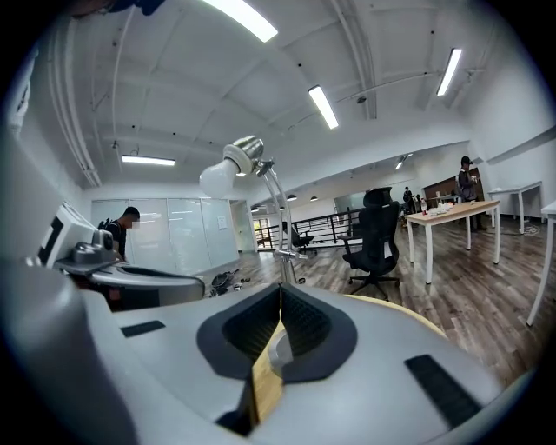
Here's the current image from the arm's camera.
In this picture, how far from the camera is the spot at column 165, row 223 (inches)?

125.9 inches

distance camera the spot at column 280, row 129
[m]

3.500 meters

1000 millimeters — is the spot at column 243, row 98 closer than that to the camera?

no

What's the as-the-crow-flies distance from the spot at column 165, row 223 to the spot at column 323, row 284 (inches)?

171.0 inches

